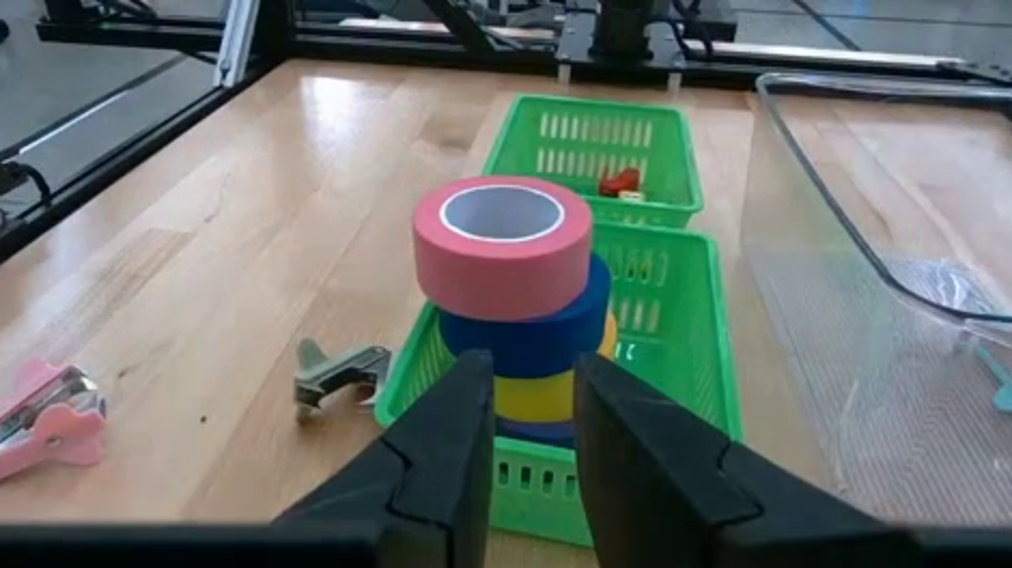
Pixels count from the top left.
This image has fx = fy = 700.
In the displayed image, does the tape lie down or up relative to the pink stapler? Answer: up
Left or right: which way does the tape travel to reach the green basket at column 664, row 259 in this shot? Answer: right
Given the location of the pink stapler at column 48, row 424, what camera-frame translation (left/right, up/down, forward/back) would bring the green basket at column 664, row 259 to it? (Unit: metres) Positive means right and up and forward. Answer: [-0.247, -0.062, -0.069]
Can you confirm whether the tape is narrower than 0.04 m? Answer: No.
